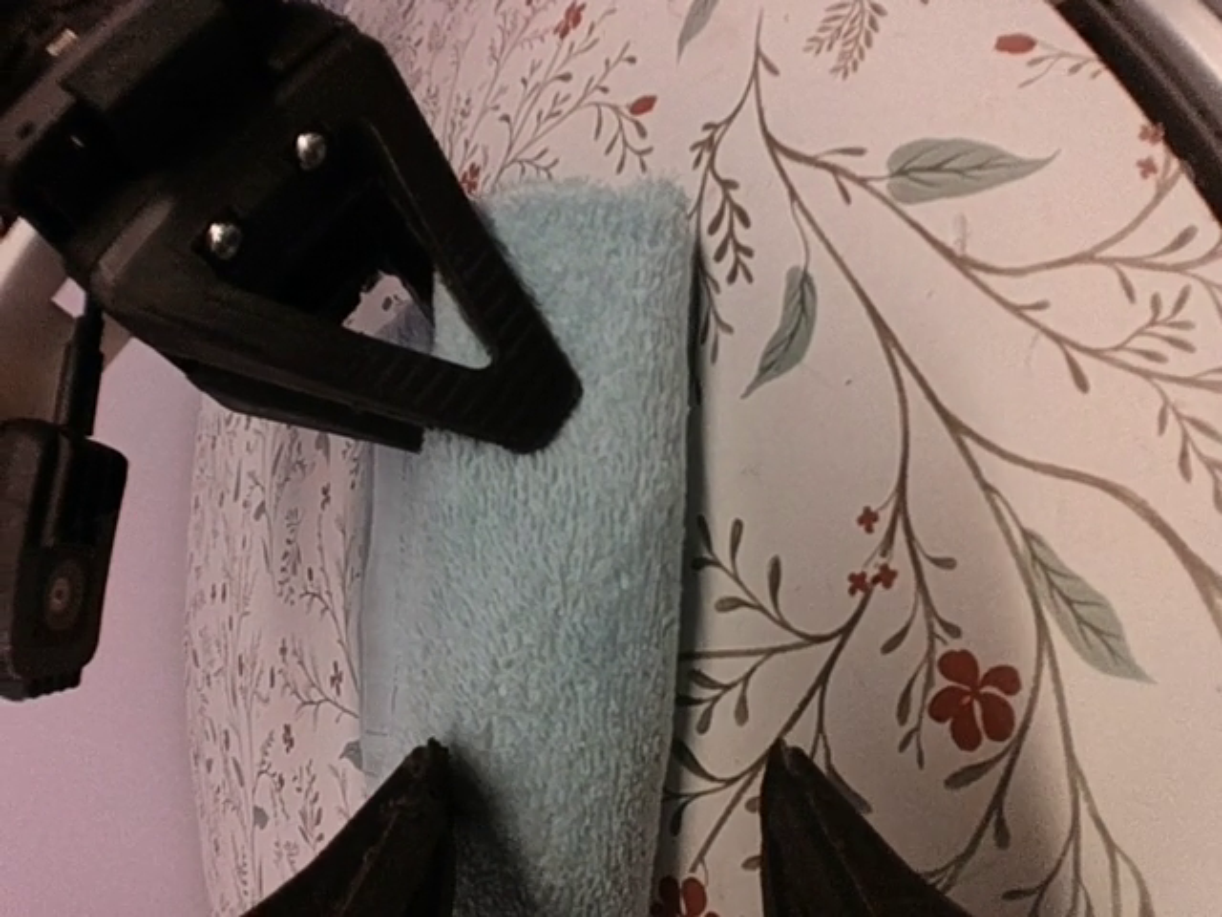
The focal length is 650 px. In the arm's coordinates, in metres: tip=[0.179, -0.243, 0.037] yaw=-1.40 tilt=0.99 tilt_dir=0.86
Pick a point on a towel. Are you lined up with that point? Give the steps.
Towel: pixel (520, 619)
Where the gripper would land if lowered vertically: (727, 746)
Offset right in the image ≈ -0.016 m
Offset up in the image ≈ 0.026 m
Image right, in the arm's axes = (cos(yaw), sin(yaw)) = (cos(-1.40), sin(-1.40)) = (0.170, -0.985)
Image up, in the arm's axes = (-sin(yaw), cos(yaw)) = (0.985, 0.170)
Move = offset right * image right + offset up * image up = -0.016 * (0.170, -0.985) + 0.026 * (0.985, 0.170) = (0.023, 0.020) m
Target = tip + move = (0.179, -0.243) + (0.023, 0.020) = (0.202, -0.223) m
Length of the move = sqrt(0.023^2 + 0.020^2) = 0.030 m
Lined up (within 0.02 m)? 0.030 >= 0.02, so no
